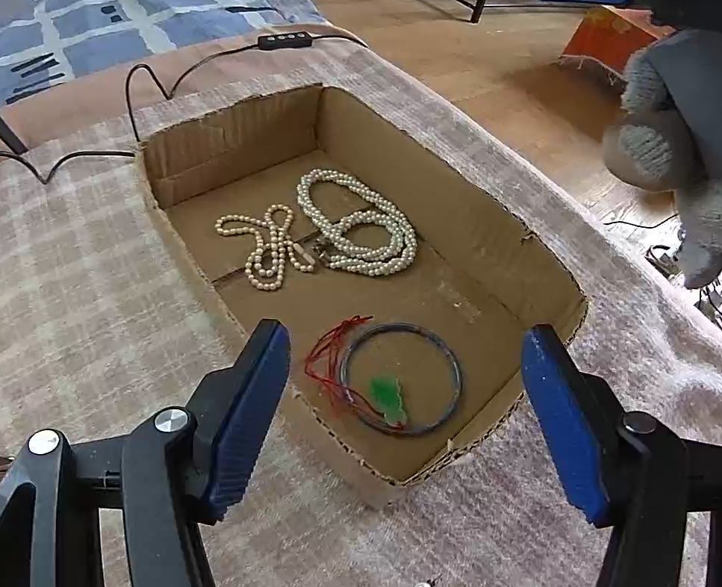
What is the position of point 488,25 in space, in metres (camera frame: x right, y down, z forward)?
(0.504, -1.063, 1.567)

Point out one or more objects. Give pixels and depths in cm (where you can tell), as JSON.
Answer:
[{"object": "long pearl necklace", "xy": [356, 220]}, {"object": "dark bangle", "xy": [405, 381]}, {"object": "shorter pearl strand", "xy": [266, 246]}, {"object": "shallow cardboard box", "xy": [479, 220], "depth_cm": 29.7}, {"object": "red cord", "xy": [330, 351]}]

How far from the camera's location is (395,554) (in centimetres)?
21.1

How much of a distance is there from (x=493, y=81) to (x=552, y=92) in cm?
21.4

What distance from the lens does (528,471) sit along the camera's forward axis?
0.25 m

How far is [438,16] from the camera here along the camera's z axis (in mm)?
1514

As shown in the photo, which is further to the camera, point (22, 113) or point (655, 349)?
point (22, 113)

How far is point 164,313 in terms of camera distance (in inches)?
10.64

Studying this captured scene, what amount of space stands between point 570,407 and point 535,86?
4.811ft

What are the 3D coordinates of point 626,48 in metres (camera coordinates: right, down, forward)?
(0.903, -0.803, 1.212)

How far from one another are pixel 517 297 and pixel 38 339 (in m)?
0.31

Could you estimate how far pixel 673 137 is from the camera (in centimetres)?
10.5

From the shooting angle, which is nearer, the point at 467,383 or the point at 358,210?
the point at 467,383

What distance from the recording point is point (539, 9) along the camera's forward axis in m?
1.89

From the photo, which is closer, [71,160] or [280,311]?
[280,311]

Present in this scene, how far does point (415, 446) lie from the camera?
0.795 feet

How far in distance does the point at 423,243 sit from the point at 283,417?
16.5 cm

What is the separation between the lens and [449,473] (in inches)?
9.51
